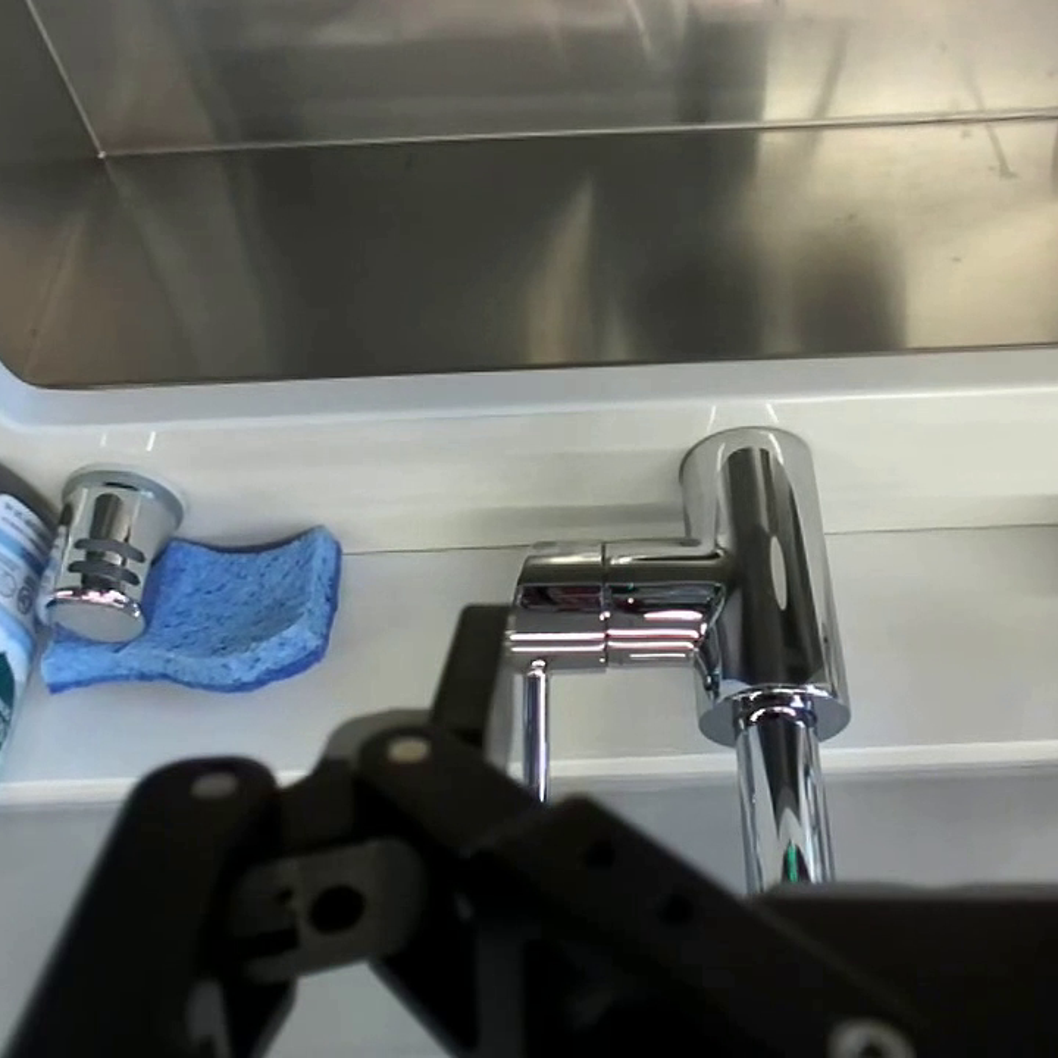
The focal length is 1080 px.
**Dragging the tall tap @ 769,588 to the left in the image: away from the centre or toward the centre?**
Toward the centre

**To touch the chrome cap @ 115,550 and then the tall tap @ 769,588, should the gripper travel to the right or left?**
Right

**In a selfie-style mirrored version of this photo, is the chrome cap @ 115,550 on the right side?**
Yes

